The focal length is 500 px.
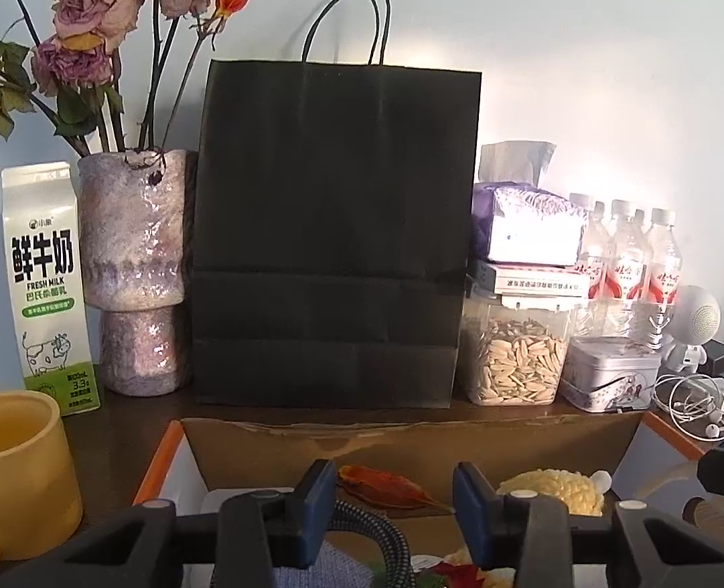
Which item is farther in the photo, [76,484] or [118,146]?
[118,146]

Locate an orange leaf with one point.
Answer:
[392, 485]

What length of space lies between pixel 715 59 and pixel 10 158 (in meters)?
0.96

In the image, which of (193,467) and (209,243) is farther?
(209,243)

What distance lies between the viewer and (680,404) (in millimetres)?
484

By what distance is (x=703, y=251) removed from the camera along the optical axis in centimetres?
60.2

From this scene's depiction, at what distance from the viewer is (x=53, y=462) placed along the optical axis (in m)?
0.25

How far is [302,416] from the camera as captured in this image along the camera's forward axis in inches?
18.03

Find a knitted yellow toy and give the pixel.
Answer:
(553,489)

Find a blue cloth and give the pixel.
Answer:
[319, 572]

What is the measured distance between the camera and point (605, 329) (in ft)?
1.84

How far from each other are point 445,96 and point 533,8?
23.2 centimetres

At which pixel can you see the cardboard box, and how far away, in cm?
(413, 438), 30.0 cm

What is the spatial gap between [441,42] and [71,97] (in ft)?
1.29

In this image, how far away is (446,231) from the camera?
447 millimetres

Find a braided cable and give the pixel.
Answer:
(379, 538)

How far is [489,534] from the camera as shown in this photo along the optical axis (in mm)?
89

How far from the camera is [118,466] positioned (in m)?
0.34

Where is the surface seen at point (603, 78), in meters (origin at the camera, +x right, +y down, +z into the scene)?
(0.295, -0.281, 0.537)

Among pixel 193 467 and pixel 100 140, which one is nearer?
pixel 193 467

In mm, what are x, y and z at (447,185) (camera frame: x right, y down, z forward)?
(75, -99, 439)

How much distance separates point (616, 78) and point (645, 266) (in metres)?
0.25
